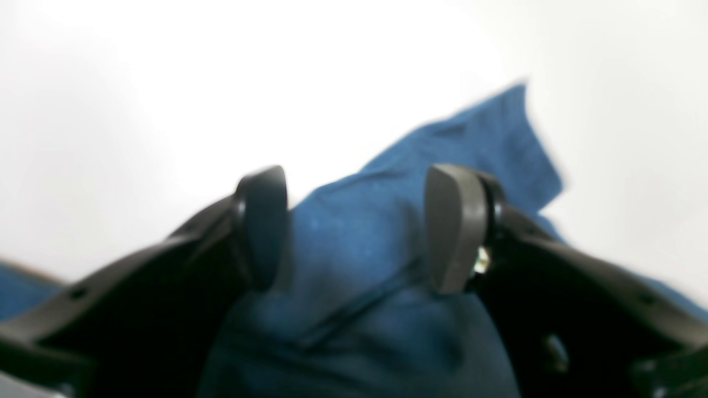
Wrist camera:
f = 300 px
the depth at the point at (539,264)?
about 0.068 meters
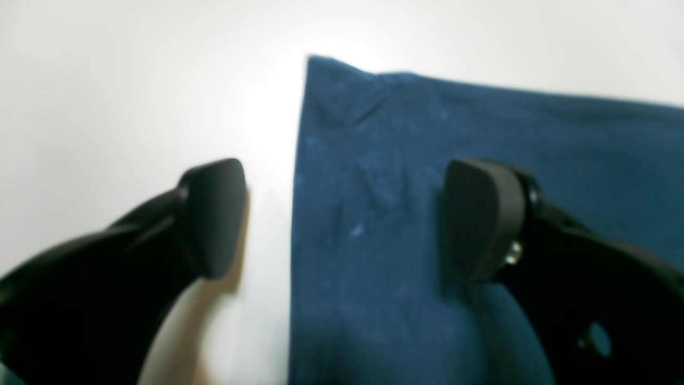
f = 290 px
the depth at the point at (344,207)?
about 0.133 meters
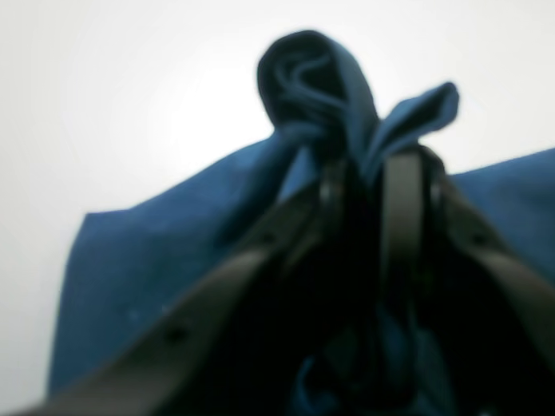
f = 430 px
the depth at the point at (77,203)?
about 0.257 meters
